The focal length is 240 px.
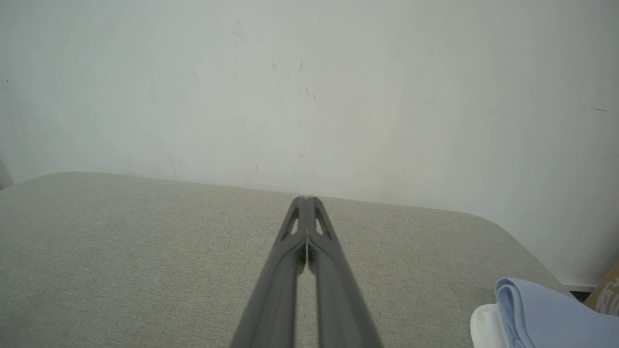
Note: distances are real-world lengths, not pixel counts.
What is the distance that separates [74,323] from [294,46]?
0.585 metres

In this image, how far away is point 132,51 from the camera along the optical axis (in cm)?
58.4

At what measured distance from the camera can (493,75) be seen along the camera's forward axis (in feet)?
1.635

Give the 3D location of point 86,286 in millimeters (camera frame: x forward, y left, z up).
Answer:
(256, 250, -105)

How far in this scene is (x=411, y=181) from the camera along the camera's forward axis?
62.1 cm

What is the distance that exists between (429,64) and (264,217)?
47.4cm

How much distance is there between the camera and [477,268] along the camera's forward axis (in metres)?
0.324

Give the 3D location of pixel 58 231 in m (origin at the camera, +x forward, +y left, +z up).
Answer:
(0.335, 0.371, -0.058)

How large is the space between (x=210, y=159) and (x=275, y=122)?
226mm

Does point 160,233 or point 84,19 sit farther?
point 84,19

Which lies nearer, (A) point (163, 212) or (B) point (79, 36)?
(A) point (163, 212)

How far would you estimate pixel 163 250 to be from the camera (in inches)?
12.31

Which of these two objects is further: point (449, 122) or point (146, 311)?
point (449, 122)

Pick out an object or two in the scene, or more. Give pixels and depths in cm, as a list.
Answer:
- T-shirt [546,314]: 22.4 cm

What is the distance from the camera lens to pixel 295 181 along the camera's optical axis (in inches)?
26.27

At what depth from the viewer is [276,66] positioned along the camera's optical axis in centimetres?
55.3

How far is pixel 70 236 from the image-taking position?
32.7cm

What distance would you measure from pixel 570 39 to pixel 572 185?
0.341 metres
